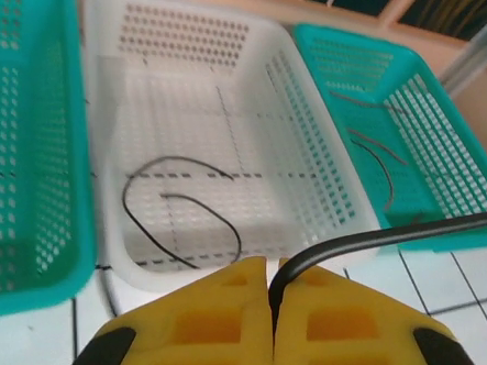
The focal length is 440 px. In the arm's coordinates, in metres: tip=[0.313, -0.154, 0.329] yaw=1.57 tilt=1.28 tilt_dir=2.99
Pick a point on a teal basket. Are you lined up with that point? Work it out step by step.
Teal basket: pixel (3, 236)
Going straight down, the gripper lands at: (266, 281)
Gap right in the image ≈ -0.092 m
Gap up in the image ≈ 0.152 m
Image right, in the arm's axes = (cos(yaw), sin(yaw)) = (cos(1.57), sin(1.57)) = (0.001, 1.000)
Image up, in the arm's axes = (-sin(yaw), cos(yaw)) = (-1.000, 0.001)
Move = gap right × image right + gap up × image up = -0.092 × (0.001, 1.000) + 0.152 × (-1.000, 0.001) = (-0.152, -0.092) m
New position = tip + move = (0.313, -0.154) + (-0.152, -0.092) = (0.161, -0.246) m
Length of the move = √((-0.152)² + (-0.092)²) = 0.178 m
Lined up (within 0.02 m)? 0.178 ≥ 0.02, so no
